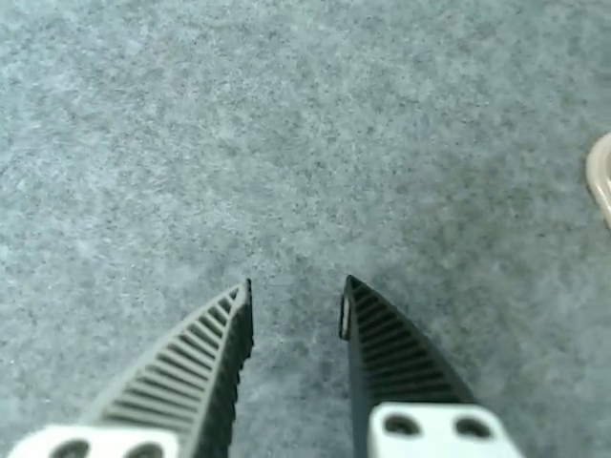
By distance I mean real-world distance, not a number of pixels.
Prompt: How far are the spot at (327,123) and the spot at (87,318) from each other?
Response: 10.4 centimeters.

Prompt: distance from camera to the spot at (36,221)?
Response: 14.4 centimeters.

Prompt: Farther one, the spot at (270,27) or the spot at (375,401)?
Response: The spot at (270,27).

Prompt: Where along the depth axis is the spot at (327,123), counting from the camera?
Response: 15.1 centimeters.

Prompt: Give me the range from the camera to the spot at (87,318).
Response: 14.2 centimeters.

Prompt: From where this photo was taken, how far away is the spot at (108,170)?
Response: 14.6 centimeters.

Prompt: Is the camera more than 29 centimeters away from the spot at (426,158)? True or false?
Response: False.

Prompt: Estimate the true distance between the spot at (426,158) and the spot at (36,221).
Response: 13.3 centimeters.

